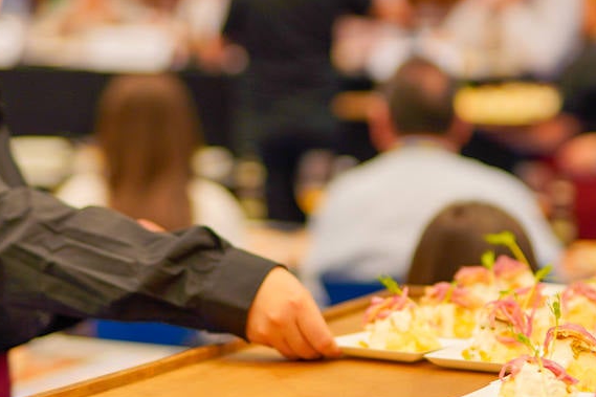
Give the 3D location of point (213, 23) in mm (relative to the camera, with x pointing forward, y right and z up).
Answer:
(8949, -528, 1092)

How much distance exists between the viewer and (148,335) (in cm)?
347

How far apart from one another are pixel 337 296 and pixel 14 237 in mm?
1959

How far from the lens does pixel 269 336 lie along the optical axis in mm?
1658

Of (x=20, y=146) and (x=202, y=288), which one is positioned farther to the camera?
(x=20, y=146)

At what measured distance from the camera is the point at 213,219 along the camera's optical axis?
382cm

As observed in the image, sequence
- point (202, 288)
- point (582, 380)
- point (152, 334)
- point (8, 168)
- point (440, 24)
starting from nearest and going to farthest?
1. point (582, 380)
2. point (202, 288)
3. point (8, 168)
4. point (152, 334)
5. point (440, 24)

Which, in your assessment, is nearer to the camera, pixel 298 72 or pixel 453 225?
pixel 453 225

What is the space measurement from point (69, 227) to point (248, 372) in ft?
0.92

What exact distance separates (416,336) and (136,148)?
6.56 feet

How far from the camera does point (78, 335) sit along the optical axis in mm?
3875

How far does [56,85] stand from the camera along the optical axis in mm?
7807

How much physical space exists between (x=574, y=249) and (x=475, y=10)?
398cm

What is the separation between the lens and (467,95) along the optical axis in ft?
23.7

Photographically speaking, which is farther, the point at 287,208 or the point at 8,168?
the point at 287,208

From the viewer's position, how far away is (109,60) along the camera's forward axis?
845 cm

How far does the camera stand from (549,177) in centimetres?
725

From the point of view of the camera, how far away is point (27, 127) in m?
7.94

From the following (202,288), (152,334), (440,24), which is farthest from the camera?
(440,24)

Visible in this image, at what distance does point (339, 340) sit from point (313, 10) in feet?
17.9

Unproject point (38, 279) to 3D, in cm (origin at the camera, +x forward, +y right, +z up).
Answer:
(168, -30, -9)

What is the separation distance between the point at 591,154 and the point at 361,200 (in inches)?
99.4

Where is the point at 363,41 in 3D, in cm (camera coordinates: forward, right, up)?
(789, 36, 87)
